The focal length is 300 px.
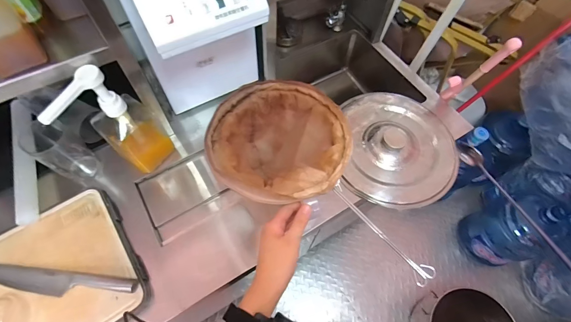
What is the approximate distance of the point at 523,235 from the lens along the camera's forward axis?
43.97 inches

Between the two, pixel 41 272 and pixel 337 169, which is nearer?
pixel 337 169

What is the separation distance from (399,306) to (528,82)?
103.3 cm

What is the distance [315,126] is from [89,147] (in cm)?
56.5

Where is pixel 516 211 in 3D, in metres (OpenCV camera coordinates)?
(0.875, 0.190, 1.124)

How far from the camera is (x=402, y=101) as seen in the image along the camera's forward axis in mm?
839

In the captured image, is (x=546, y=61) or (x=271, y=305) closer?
(x=271, y=305)

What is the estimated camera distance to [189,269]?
2.152 ft

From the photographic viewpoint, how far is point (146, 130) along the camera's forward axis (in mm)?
693

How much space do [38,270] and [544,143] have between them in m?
1.610

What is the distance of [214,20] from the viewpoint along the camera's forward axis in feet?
1.734

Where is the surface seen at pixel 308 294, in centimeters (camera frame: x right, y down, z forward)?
(10.2, 58.8, 131.6)

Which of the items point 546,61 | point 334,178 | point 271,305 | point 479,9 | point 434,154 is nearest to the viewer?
point 271,305

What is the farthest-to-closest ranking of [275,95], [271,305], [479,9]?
[479,9] → [275,95] → [271,305]

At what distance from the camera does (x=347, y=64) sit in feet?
3.616

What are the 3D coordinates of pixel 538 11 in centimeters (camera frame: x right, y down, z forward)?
(96.6, -57.2, 113.3)

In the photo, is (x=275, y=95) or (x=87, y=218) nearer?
(x=275, y=95)

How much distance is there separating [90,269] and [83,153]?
272 millimetres

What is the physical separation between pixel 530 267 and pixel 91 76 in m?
1.811

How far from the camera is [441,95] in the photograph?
0.861m

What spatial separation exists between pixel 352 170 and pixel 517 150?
1.016 m

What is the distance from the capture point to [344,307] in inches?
51.03

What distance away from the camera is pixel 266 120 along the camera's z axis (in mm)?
552
